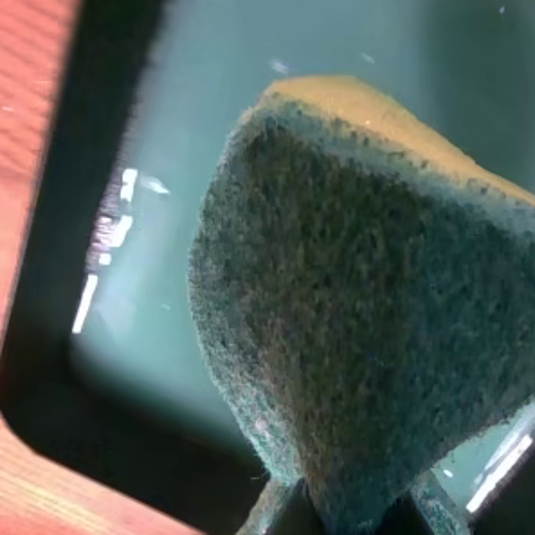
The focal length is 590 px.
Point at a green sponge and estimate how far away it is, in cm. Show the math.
Location: (408, 292)
Endpoints: (222, 162), (499, 420)
Apparent span = sqrt((499 - 222)^2 + (420 - 162)^2) = 379 px
Actual span: about 5.2 cm
Distance from the camera = focal length * actual span / apparent span = 590 * 5.2 / 379 = 8.1 cm
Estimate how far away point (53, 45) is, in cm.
19.0
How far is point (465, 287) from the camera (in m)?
0.075
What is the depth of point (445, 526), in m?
0.089
